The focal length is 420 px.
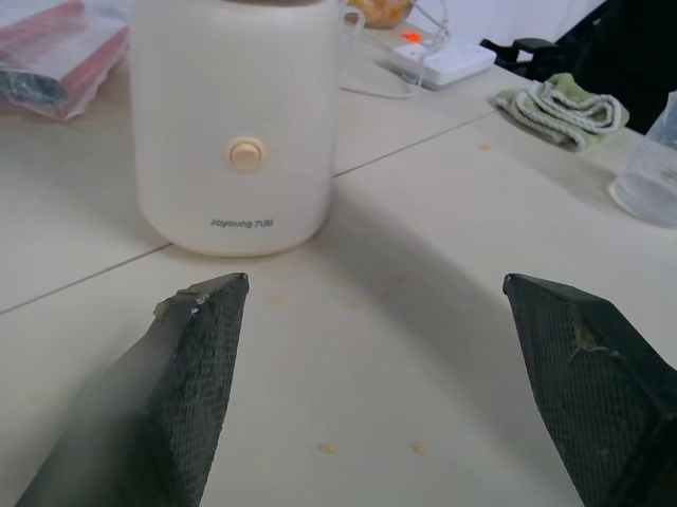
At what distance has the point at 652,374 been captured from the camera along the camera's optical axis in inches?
2.34

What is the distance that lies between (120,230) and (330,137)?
0.510 ft

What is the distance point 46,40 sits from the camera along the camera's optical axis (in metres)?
0.373

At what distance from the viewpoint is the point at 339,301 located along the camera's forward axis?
267 millimetres

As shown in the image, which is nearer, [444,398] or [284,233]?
[444,398]

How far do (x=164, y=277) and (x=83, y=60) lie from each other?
242mm

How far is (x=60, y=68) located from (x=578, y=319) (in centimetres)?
42.2

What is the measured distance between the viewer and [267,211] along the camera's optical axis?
26.1 centimetres

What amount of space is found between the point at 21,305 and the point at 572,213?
445mm

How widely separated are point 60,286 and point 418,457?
0.219 m

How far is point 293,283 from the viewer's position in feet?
0.895

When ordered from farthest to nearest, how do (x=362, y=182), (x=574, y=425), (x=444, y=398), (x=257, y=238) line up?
(x=362, y=182), (x=257, y=238), (x=444, y=398), (x=574, y=425)

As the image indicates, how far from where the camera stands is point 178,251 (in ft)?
0.912

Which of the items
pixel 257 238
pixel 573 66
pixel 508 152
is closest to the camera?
pixel 257 238

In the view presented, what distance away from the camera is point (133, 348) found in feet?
0.209

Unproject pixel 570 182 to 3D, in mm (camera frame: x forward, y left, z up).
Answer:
(452, -253, 81)

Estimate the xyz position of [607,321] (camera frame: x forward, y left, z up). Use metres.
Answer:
(0.069, -0.045, -0.011)

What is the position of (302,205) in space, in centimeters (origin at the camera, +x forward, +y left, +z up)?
(27.8, 2.3, 3.4)

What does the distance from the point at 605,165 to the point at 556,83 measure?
161mm

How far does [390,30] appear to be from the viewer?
28.08 inches

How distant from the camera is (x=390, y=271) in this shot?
0.973 ft

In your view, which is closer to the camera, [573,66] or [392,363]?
[392,363]
